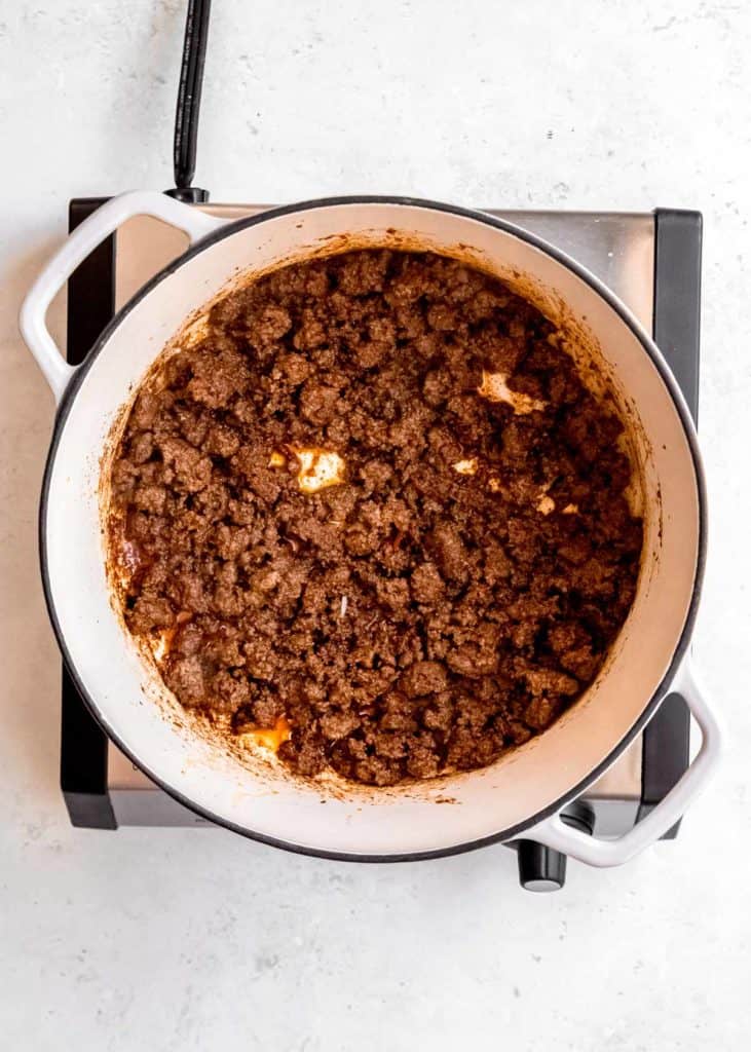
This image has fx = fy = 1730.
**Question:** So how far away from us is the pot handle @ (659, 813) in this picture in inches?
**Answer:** 26 inches

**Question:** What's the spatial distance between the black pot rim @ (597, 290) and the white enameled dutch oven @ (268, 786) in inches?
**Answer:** 10 inches

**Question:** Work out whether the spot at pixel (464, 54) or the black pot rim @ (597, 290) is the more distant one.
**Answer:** the spot at pixel (464, 54)

